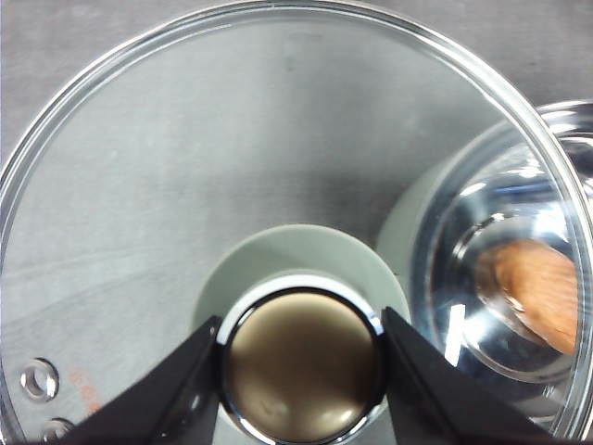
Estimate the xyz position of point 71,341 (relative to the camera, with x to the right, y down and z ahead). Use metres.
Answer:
(-0.217, 0.110, 0.387)

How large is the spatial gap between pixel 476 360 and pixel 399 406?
24.6 centimetres

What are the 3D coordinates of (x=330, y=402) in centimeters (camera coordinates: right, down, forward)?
(0.5, 4.5, 10.4)

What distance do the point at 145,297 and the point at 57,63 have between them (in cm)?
25.7

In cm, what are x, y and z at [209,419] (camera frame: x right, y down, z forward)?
(-2.5, 4.9, 10.5)

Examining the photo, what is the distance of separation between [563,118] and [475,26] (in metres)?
0.195

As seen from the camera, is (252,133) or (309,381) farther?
(252,133)

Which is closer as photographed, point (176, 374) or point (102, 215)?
point (176, 374)

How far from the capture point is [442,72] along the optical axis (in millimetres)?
414

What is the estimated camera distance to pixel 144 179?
0.409m

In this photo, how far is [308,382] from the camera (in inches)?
4.07

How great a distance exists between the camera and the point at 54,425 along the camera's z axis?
37.5 cm

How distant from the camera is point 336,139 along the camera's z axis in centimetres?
40.8

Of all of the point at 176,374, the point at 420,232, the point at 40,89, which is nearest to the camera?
the point at 176,374

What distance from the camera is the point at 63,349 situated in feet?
1.268

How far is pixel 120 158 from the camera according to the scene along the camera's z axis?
0.413 meters

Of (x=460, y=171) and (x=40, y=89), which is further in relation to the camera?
(x=40, y=89)

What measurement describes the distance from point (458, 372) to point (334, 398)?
0.032m

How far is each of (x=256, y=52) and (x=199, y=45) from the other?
5.8 cm

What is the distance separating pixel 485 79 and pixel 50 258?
0.402 meters

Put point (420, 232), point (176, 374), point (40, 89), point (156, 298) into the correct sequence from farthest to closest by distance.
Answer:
point (40, 89) > point (156, 298) > point (420, 232) > point (176, 374)

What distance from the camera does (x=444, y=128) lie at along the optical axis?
40.6 cm

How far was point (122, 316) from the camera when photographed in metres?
0.390
